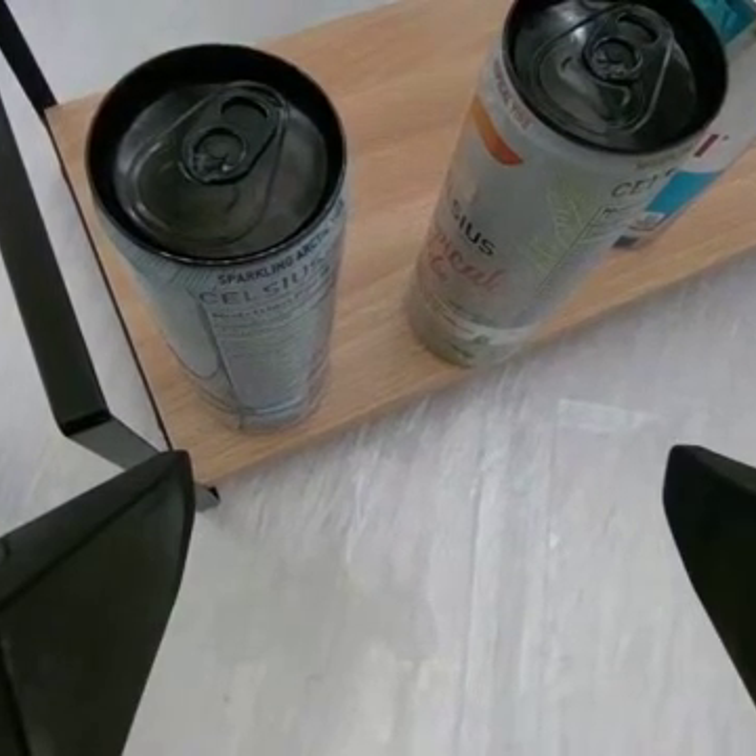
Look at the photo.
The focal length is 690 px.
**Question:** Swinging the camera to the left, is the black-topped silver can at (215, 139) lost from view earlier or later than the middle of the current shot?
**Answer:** Later.

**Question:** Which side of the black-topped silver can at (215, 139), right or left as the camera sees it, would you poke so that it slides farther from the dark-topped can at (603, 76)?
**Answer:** Right.

